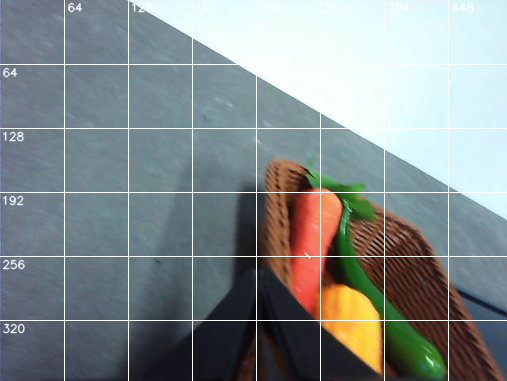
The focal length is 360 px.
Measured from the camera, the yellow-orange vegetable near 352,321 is 230 mm away.
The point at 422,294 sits 338 mm from the camera.
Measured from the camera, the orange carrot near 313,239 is 288 mm away.
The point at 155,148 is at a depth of 361 mm.
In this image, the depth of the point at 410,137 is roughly 810 mm.
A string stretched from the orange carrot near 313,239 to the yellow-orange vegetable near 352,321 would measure 75 mm.
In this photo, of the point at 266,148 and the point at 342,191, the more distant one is the point at 266,148.
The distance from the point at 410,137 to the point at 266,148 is 453 mm.
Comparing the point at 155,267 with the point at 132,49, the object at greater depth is the point at 132,49.
